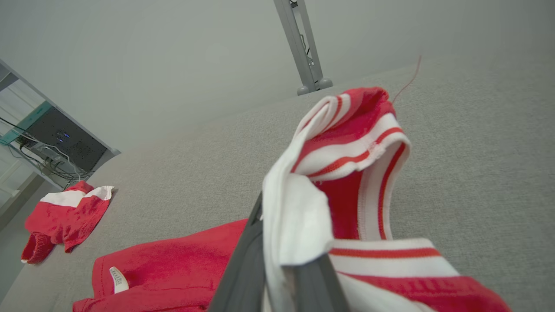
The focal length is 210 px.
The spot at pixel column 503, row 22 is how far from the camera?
490 millimetres
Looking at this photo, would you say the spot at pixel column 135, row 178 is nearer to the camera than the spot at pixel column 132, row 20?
yes
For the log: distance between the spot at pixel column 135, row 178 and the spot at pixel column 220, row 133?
199 millimetres
